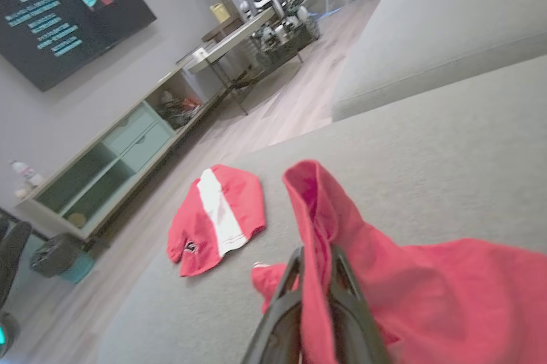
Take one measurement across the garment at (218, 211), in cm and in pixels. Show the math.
Real span: about 18.1 cm
Edges: (167, 249), (258, 182)
Apparent span = sqrt((258 - 167)^2 + (249 - 182)^2) = 113 px
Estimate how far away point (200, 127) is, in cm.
275.5
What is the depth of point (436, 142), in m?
0.30
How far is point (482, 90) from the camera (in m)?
0.32
